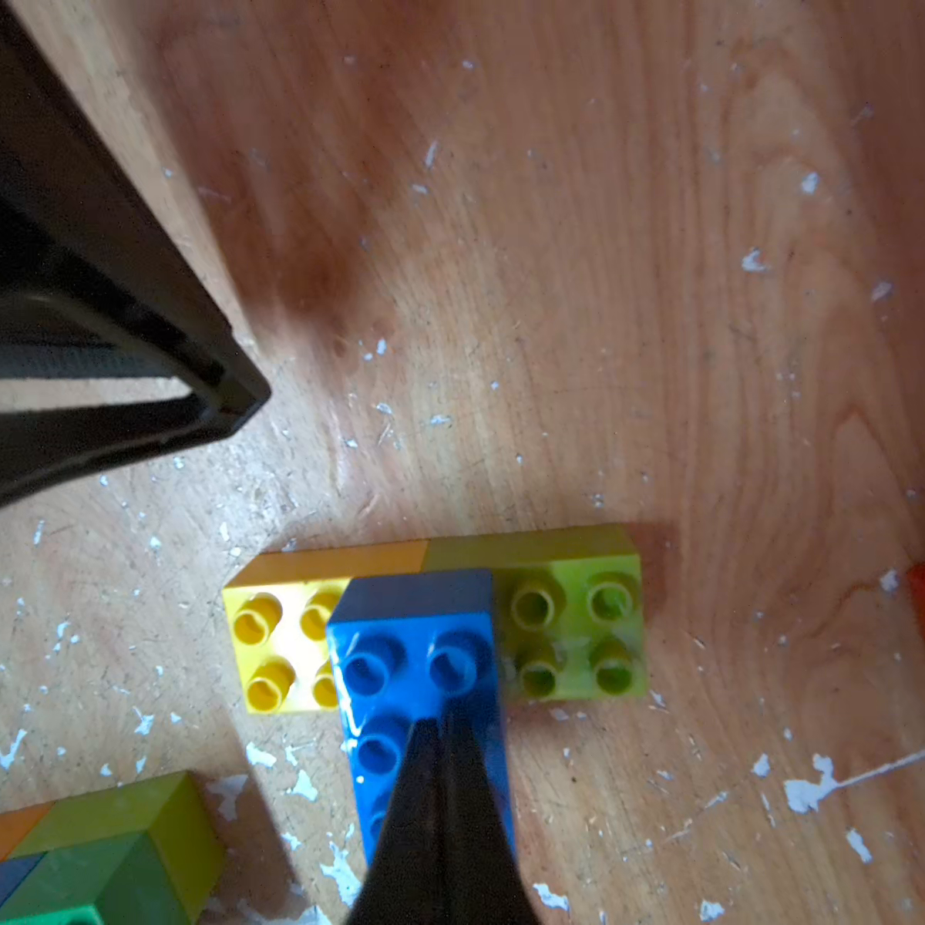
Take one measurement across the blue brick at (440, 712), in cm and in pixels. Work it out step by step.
Actual size ≈ 3.0 cm
Opposite edges: (343, 721), (500, 708)
Apparent size = √((500 − 343)² + (721 − 708)²) = 158 px
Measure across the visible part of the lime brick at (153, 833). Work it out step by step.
Actual size ≈ 5.4 cm
Opposite edges: (61, 800), (224, 859)
Apparent size = √((224 − 61)² + (859 − 800)²) = 173 px
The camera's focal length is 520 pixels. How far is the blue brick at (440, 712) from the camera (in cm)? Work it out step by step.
Depth = focal length × actual size ÷ apparent size = 520 × 3.0 ÷ 158 = 9.9 cm
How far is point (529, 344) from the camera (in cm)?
12.5
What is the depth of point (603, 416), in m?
0.127
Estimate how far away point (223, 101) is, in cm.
12.3
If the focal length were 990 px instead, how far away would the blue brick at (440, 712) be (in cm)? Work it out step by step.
Depth = focal length × actual size ÷ apparent size = 990 × 3.0 ÷ 158 = 18.8 cm
